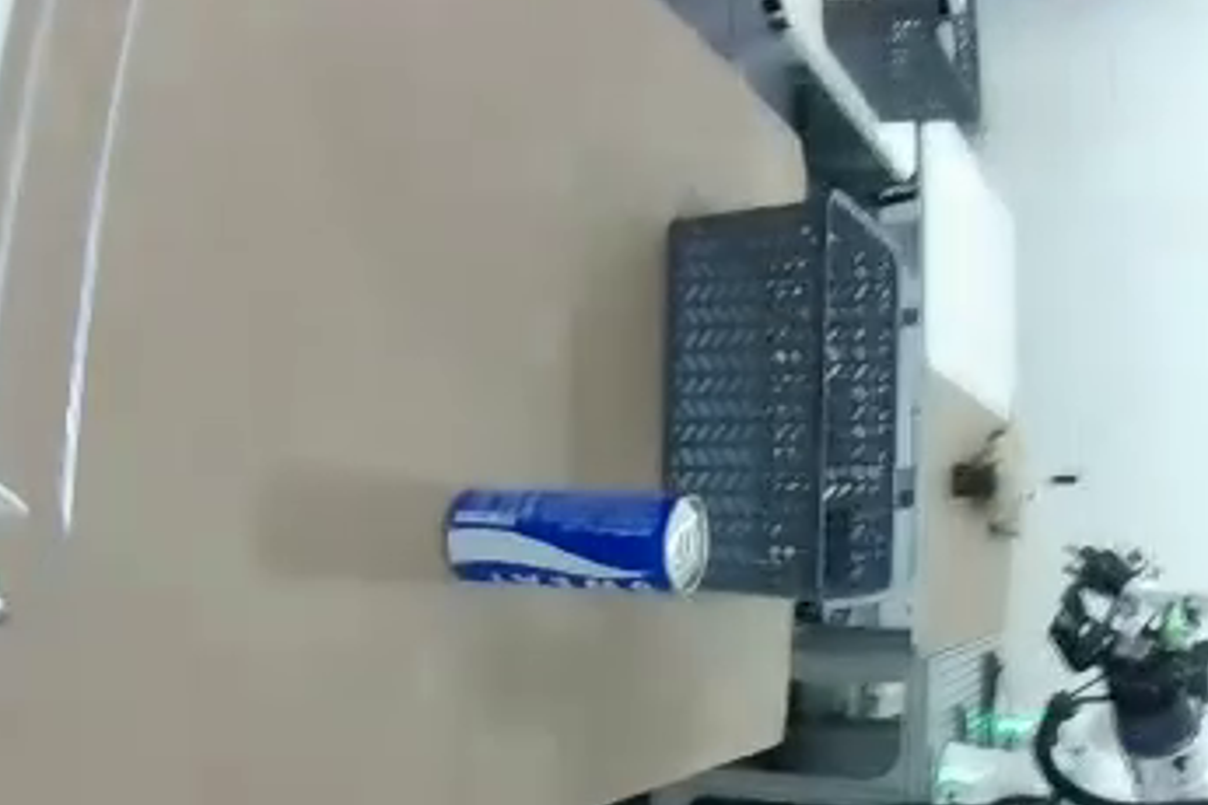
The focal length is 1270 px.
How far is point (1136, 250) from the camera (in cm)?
360.3
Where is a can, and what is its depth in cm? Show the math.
Position in the image: (575, 540)
Endpoints: (445, 531), (704, 544)
Size in pixels = sqrt((704 - 445)^2 + (544 - 531)^2) = 259 px
Physical size: about 13.9 cm
Depth = focal length * physical size / size in pixels = 1270 * 13.9 / 259 = 68.2 cm
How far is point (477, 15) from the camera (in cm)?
67.8
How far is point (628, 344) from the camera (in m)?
0.872
